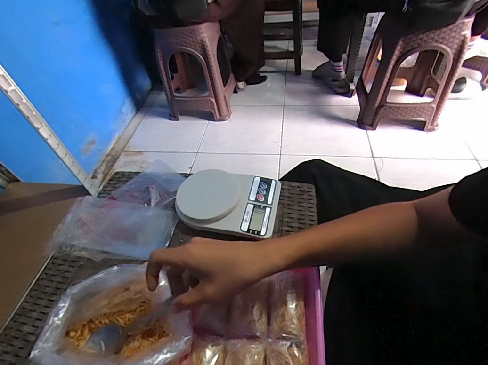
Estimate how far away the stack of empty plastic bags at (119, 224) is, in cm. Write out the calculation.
Edge pixels: (59, 223), (170, 239)
Physical size ≈ 20.2 cm
Apparent size = sqrt((170 - 59)^2 + (239 - 223)^2) = 112 px
Focal length ≈ 260 px
Depth = focal length * physical size / apparent size = 260 * 20.2 / 112 = 46.9 cm
